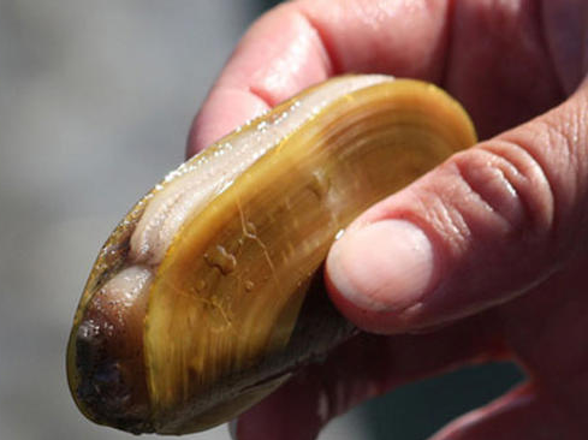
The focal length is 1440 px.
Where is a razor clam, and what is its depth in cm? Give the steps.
Location: (244, 253)
Opposite edges: (85, 415), (414, 83)
Apparent span = sqrt((414 - 85)**2 + (415 - 83)**2) = 467 px
True span ~ 7.0 cm
Distance = focal length * true span / apparent span = 1440 * 7.0 / 467 = 21.6 cm
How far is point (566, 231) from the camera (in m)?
0.23
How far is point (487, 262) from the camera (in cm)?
22.3
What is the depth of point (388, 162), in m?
0.24
